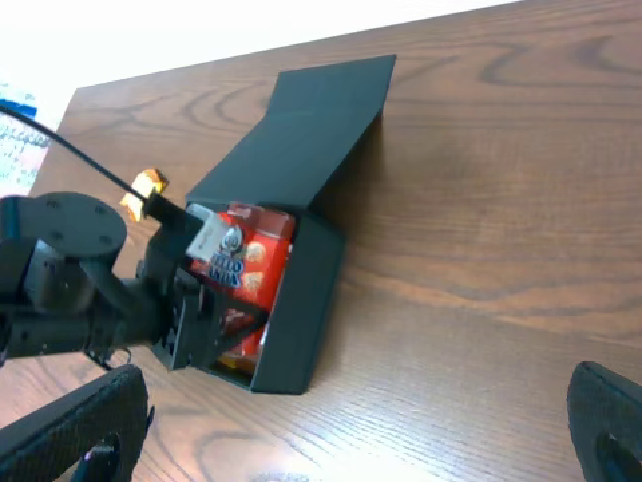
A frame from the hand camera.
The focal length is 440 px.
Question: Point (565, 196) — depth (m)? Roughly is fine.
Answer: Roughly 0.37 m.

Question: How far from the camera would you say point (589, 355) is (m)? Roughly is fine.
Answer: Roughly 0.33 m.

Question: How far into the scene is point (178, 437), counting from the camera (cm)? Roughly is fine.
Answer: Roughly 55 cm.

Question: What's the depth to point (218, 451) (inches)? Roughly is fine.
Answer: Roughly 20 in.

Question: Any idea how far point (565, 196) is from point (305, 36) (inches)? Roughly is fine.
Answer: Roughly 18 in.

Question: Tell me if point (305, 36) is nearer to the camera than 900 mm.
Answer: Yep.

